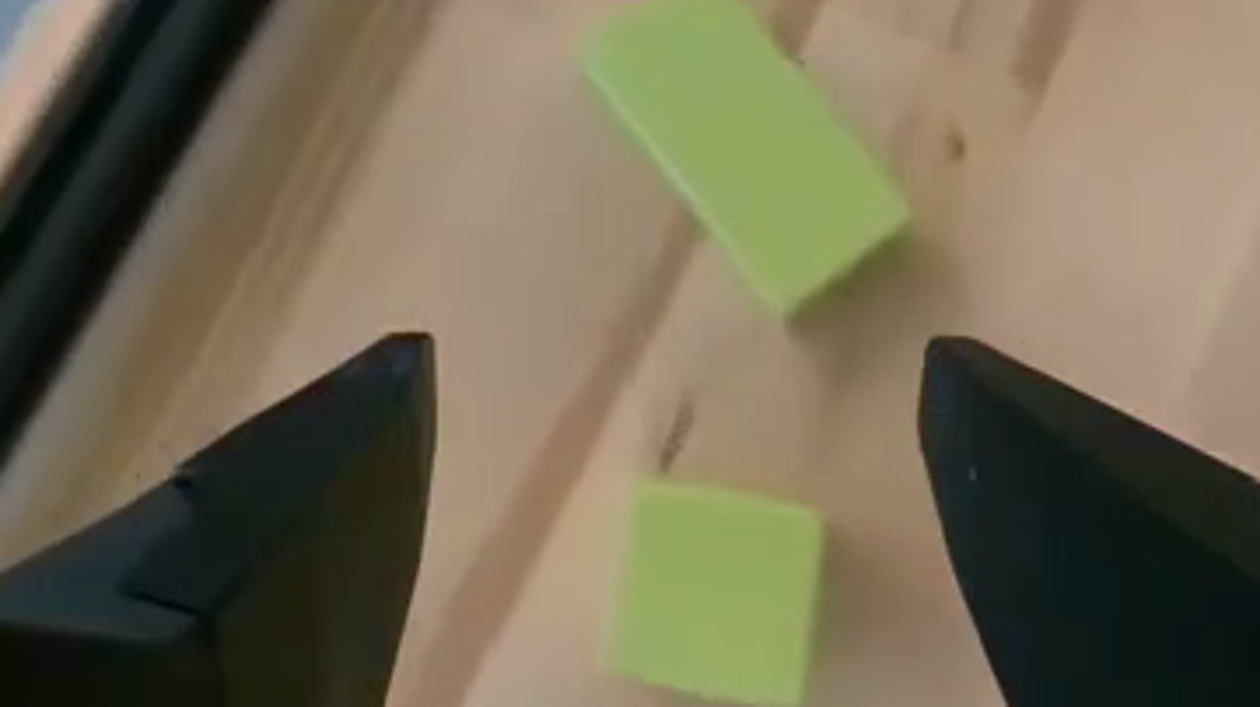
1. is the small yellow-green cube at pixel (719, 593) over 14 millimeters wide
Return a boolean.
true
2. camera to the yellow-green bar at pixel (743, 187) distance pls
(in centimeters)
about 19.6 centimeters
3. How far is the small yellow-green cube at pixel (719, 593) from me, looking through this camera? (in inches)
about 6.6 inches
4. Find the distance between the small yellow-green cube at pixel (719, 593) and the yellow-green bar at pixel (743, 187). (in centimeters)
about 6.7 centimeters
